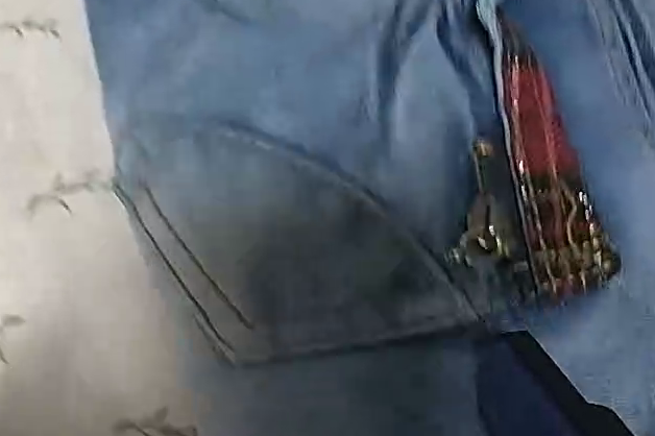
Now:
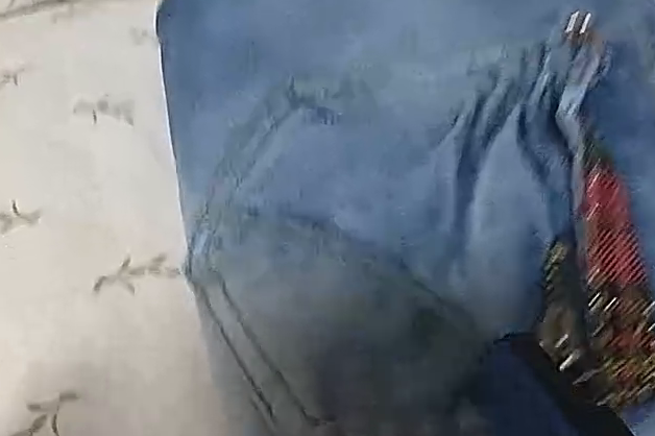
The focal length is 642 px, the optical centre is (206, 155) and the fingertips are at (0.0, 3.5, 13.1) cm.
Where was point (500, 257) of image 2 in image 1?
[427, 151]
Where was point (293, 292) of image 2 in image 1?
[223, 199]
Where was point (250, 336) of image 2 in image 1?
[183, 246]
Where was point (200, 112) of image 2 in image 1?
[123, 25]
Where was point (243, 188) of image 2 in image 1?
[168, 98]
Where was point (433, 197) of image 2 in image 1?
[357, 95]
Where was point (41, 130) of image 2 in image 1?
out of view
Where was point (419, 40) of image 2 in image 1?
out of view
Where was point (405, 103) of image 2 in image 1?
[326, 7]
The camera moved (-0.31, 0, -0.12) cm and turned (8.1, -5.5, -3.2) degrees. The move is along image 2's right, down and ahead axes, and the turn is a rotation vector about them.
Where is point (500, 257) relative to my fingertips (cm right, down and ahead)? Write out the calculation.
Same point in image 1: (427, 151)
Lens distortion: too large to triangulate
Depth by eye ~ 13.0 cm
Right of the camera ~ 6.5 cm
Down from the camera ~ 2.3 cm
From the fingertips = (right, down, depth) - fingertips = (6.5, 2.3, 13.0) - (0.0, 3.5, 13.1) = (6.5, -1.2, -0.1) cm
Between the fingers? no
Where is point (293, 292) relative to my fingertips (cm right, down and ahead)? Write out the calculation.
Same point in image 1: (223, 199)
Lens distortion: too large to triangulate
Depth by eye ~ 14.0 cm
Right of the camera = (x - centre x) * depth / focal length = (293 - 206) * 14.0 / 642 = 1.9 cm
Down from the camera = (y - centre y) * depth / focal length = (292 - 155) * 14.0 / 642 = 3.0 cm
From the fingertips = (right, down, depth) - fingertips = (1.9, 3.0, 14.0) - (0.0, 3.5, 13.1) = (1.9, -0.5, 0.9) cm
Between the fingers? maybe
